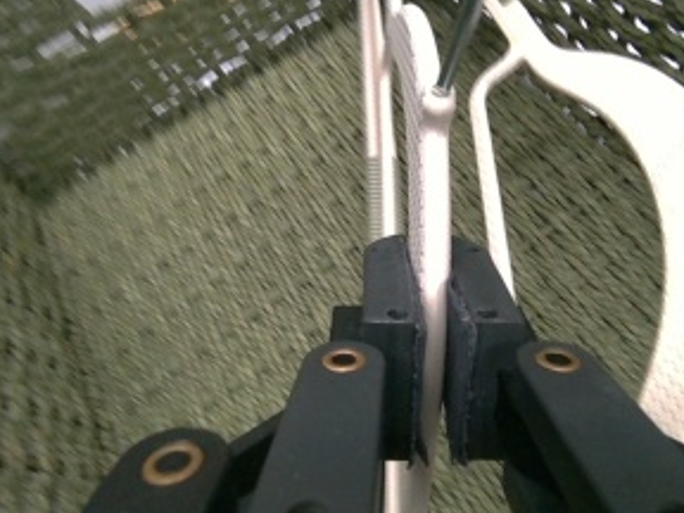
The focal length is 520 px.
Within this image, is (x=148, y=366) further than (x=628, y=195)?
Yes

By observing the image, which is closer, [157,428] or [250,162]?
[157,428]

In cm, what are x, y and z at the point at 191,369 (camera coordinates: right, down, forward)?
(-6.5, 4.8, 22.6)

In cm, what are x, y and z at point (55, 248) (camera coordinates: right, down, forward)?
(-14.8, -0.4, 27.3)

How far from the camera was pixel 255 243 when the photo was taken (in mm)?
245

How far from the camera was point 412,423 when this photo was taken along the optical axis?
3.22 inches

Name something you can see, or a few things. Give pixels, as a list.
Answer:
- cream plastic hanger [423,167]

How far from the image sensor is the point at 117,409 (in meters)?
0.23

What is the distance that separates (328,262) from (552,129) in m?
0.12

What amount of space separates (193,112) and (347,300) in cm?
14.9

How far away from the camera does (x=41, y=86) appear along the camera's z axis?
25.1 cm

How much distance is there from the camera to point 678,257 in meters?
0.08

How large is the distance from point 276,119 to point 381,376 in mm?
228

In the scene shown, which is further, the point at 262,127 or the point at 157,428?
the point at 262,127

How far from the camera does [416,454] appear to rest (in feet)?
0.28

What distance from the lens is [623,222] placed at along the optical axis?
0.21 meters

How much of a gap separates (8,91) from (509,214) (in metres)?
0.24

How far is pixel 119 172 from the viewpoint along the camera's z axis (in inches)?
11.24
